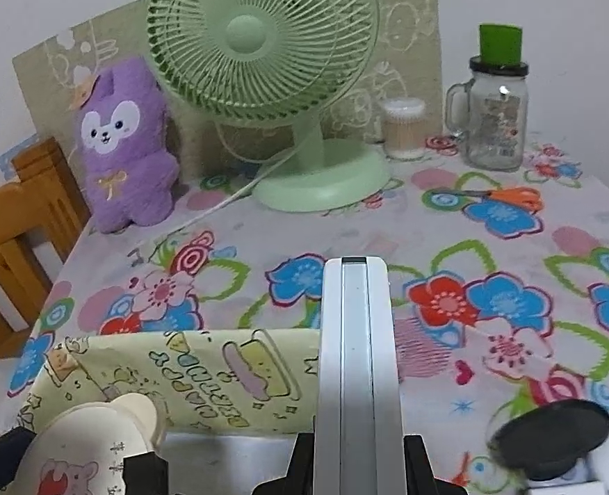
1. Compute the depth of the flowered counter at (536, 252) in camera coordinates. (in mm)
About 358 mm from the camera.
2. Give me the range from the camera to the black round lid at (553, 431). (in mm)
The camera is 195 mm from the black round lid at (553, 431).
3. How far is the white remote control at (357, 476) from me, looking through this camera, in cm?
8.0 cm or so.
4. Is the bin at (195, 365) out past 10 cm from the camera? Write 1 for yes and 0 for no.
1
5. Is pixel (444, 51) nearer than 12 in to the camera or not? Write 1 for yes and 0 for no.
0
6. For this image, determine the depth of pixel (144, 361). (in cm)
It's about 21.7 cm away.
